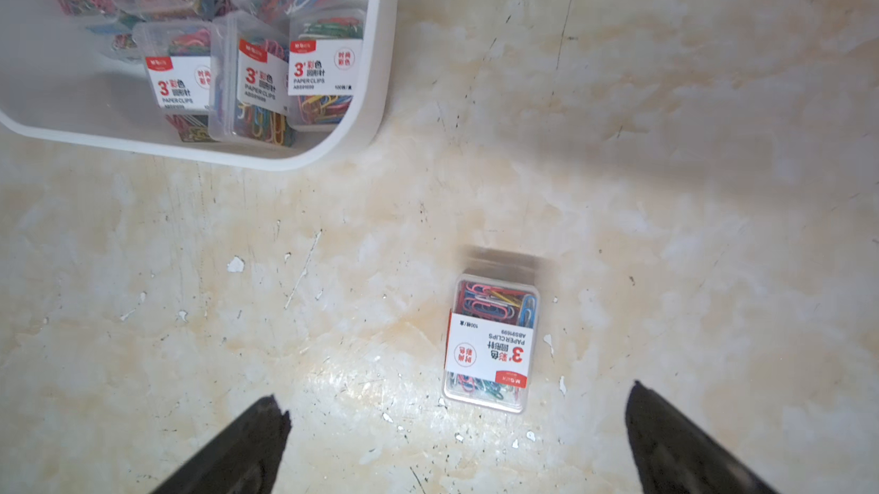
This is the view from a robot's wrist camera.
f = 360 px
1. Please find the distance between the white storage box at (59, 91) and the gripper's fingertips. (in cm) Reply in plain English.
The white storage box at (59, 91) sits 33.0 centimeters from the gripper's fingertips.
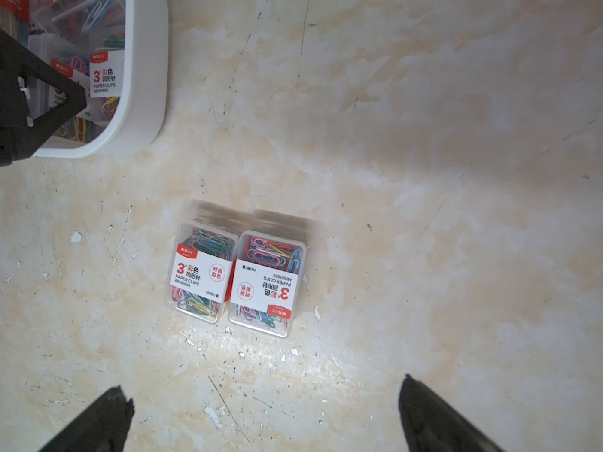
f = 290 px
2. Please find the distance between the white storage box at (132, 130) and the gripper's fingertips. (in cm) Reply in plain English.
The white storage box at (132, 130) sits 19.3 centimeters from the gripper's fingertips.
